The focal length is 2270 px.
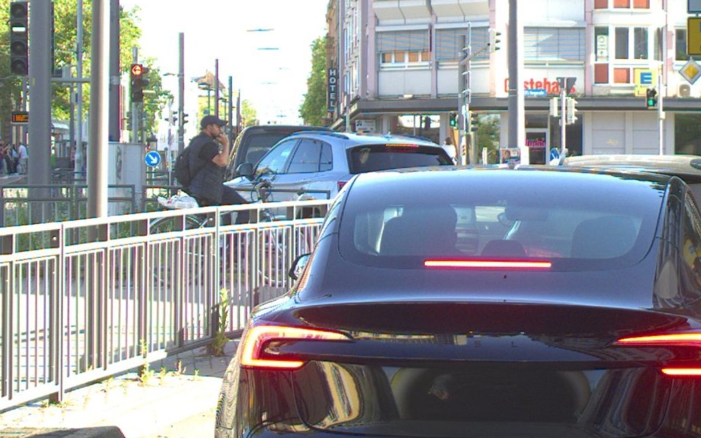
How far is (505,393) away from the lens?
686 centimetres

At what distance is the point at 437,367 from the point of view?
6903mm

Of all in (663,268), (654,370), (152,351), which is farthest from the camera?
(152,351)

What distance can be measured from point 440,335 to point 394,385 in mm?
215

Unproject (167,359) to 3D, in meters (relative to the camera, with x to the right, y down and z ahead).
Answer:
(-1.06, 0.81, 13.18)

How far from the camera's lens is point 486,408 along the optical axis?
6.87 m

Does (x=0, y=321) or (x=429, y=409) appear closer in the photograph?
(x=429, y=409)

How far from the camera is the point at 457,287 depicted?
6.95m

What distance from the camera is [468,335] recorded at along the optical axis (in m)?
6.82

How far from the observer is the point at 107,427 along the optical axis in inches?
444

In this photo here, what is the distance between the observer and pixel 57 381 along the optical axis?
38.1 ft

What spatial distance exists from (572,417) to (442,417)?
39cm

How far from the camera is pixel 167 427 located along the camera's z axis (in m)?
11.7

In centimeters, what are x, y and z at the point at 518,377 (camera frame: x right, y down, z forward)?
(51, 47, 684)

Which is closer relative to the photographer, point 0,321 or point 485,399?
point 485,399

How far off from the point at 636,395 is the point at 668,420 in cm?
12

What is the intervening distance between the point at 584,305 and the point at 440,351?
460mm

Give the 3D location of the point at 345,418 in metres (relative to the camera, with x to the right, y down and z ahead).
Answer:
(-0.01, 0.61, 6.96)

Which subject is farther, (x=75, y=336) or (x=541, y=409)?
(x=75, y=336)

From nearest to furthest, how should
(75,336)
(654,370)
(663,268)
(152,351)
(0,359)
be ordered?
(654,370) → (663,268) → (0,359) → (75,336) → (152,351)

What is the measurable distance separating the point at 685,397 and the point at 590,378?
11.6 inches

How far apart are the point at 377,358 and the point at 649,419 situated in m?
0.85

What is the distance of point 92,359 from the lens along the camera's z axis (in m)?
12.0
